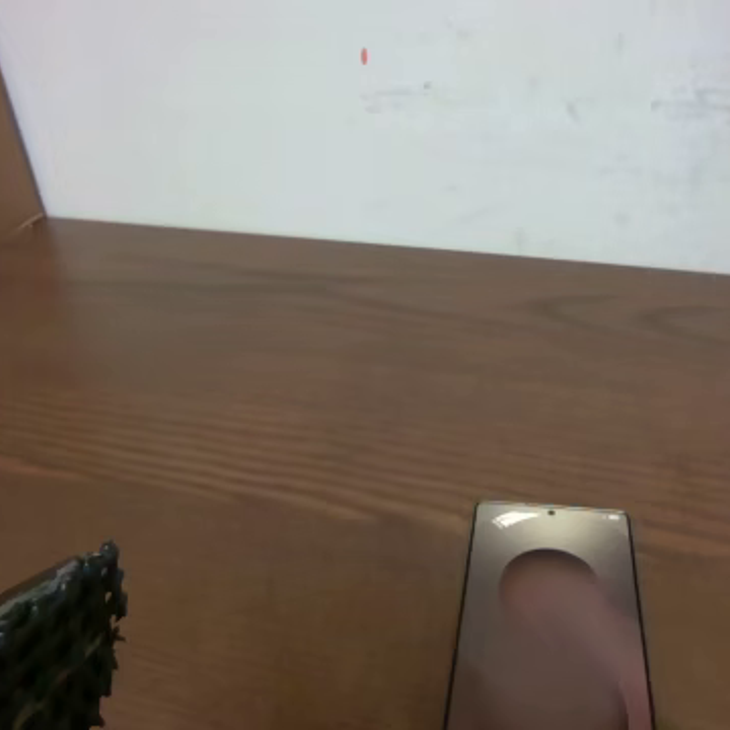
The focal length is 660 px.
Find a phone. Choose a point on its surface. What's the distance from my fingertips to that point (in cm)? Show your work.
Where the fingertips would meet: pixel (454, 599), depth ≈ 9.5 cm
Phone: pixel (548, 660), depth ≈ 27.1 cm
Forward = object depth - fingertip depth = 27.1 - 9.5 = 17.6 cm
Right of the fingertips ≈ 3.7 cm
Down from the fingertips ≈ 8.8 cm
Straight-line distance = √(forward² + right² + down²) = √(17.6² + 3.7² + 8.8²) = 20.0 cm
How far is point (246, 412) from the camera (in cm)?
40.7
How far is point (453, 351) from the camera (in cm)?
47.7
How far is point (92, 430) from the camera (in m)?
0.387
